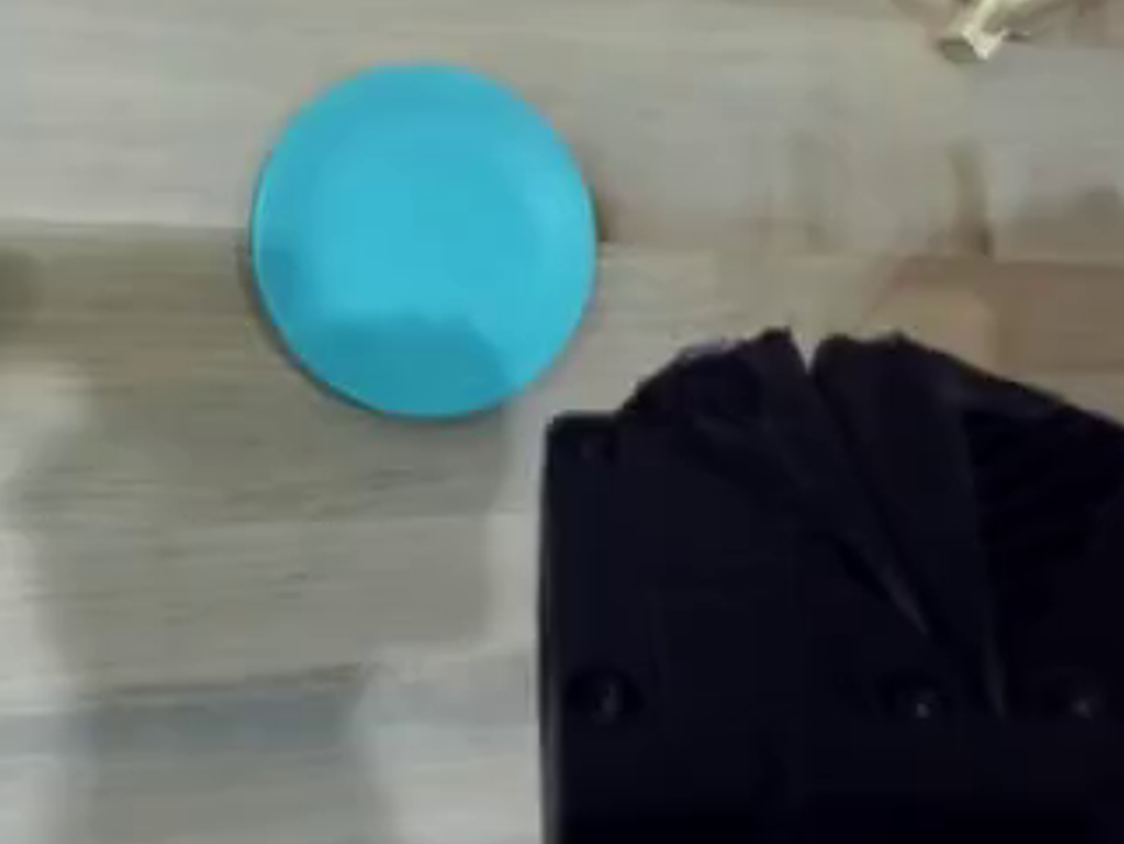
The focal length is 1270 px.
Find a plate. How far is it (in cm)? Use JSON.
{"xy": [421, 201], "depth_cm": 41.9}
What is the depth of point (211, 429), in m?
0.39
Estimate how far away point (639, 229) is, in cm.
45.1
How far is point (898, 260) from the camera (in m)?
0.49
